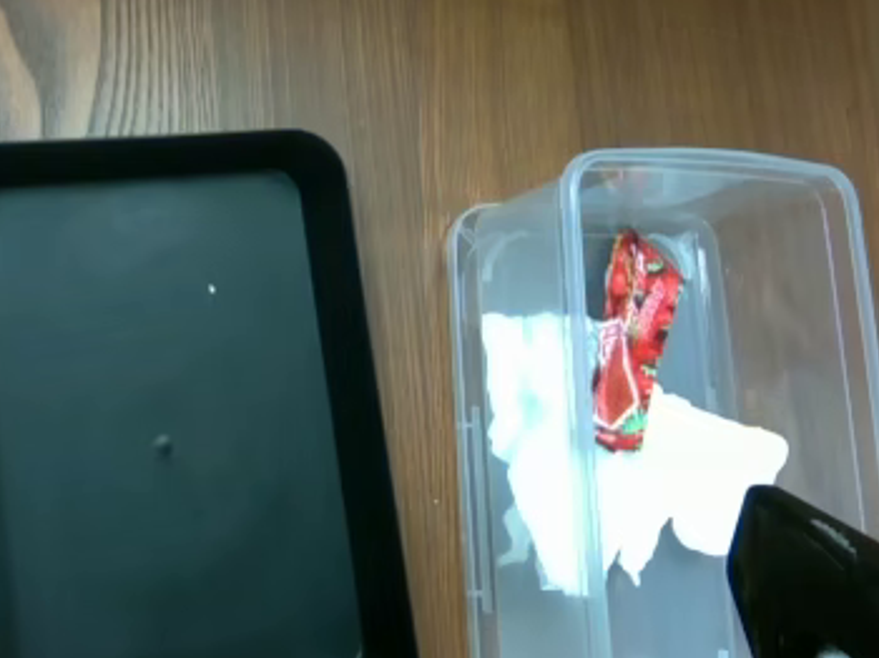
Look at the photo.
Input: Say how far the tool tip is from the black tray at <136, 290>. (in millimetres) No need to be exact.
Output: approximately 299 mm
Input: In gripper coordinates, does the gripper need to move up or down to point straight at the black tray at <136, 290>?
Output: down
